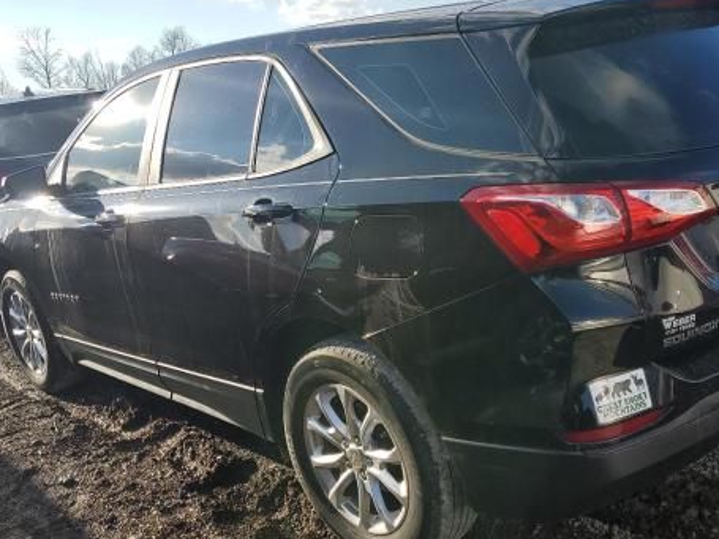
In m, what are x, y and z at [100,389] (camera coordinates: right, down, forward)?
(-1.58, 0.73, 4.85)

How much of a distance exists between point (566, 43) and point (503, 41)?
0.62 feet

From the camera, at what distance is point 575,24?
2.28 meters

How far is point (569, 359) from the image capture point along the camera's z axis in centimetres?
198

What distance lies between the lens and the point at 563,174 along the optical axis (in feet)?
6.64

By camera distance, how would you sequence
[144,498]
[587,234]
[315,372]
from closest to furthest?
1. [587,234]
2. [315,372]
3. [144,498]

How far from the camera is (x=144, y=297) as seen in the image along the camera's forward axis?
3.51 meters

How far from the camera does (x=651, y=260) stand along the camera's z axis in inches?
78.2

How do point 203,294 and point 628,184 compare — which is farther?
point 203,294

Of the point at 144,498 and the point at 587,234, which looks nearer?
the point at 587,234

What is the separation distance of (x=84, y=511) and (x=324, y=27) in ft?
7.40

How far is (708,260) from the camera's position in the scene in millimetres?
2075

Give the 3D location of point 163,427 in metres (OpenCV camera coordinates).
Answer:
(-1.02, 0.83, 4.14)

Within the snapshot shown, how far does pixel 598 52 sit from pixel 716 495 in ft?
5.40

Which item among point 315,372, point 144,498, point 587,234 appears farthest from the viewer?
point 144,498

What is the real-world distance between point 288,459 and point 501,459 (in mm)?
1635

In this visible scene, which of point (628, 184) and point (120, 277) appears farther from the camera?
point (120, 277)

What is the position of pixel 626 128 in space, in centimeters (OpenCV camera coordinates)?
(74, -39, 211)

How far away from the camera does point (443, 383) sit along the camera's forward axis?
2241 mm

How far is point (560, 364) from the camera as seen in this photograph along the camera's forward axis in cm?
199

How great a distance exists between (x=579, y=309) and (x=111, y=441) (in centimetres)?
291

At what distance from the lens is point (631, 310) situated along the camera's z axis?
197cm

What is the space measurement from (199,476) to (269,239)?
1357 mm
